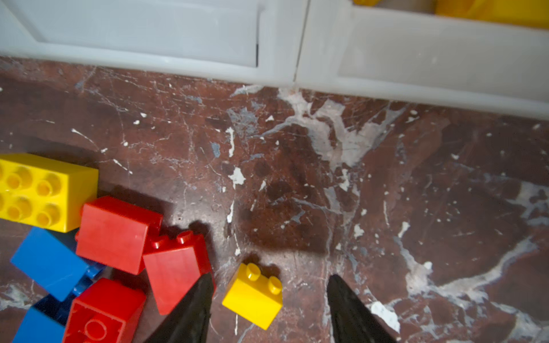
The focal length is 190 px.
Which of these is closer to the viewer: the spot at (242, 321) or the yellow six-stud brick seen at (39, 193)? the yellow six-stud brick seen at (39, 193)
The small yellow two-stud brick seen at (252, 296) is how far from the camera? approx. 5 inches
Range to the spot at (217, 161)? approx. 5 inches
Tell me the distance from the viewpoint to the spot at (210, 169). approx. 5 inches
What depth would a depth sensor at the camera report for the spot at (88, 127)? approx. 5 inches
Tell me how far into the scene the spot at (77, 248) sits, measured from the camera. approx. 4 inches
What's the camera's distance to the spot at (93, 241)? approx. 4 inches
